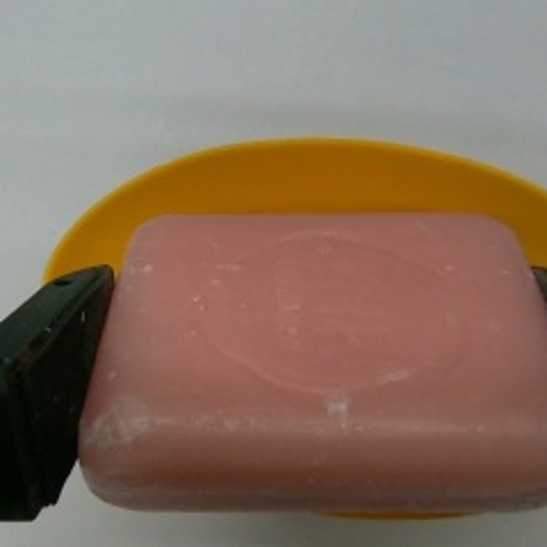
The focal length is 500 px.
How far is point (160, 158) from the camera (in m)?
0.180
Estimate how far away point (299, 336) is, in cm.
7.6
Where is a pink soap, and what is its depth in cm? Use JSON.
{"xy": [333, 372], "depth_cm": 7.2}
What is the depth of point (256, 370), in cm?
7.3
